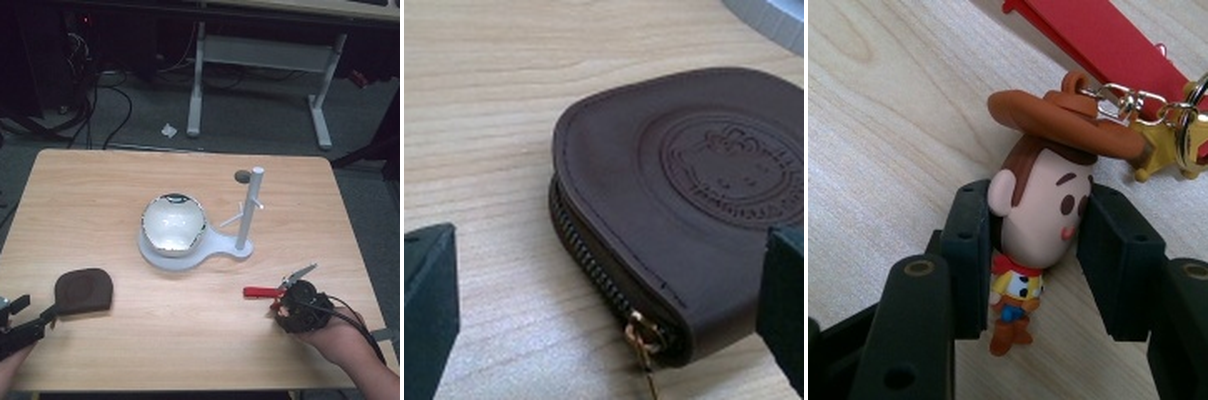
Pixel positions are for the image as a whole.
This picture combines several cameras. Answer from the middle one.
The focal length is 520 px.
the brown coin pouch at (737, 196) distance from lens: 15 centimeters
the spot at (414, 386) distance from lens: 7 centimeters
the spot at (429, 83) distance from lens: 20 centimeters
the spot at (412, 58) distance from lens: 20 centimeters
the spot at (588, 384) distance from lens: 13 centimeters
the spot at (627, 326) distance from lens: 15 centimeters
